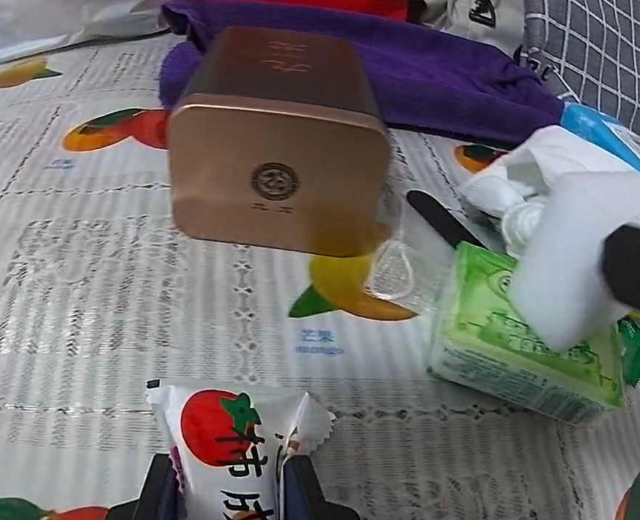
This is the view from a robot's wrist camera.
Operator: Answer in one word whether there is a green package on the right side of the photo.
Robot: Yes
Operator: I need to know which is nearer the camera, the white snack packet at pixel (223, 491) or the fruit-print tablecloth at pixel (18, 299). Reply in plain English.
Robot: The white snack packet is in front.
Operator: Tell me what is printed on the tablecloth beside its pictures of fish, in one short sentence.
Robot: The tablecloth has pictures of fruit rather than fish, along with printed text.
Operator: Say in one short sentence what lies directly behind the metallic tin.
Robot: A purple cloth lies behind the metallic tin.
